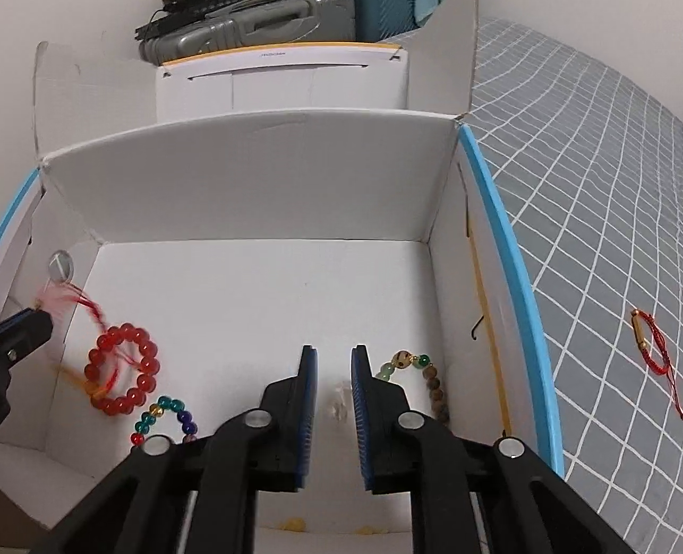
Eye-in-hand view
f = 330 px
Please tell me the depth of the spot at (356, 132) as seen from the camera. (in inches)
I'd say 7.4 in.
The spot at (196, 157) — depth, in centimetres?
Its depth is about 20.1 cm.
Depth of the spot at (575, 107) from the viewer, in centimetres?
Its depth is about 48.9 cm.
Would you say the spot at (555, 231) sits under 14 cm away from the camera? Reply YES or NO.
NO.
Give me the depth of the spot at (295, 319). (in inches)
Close to 9.3 in.
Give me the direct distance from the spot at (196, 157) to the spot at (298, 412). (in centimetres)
The distance is about 19.2 cm.
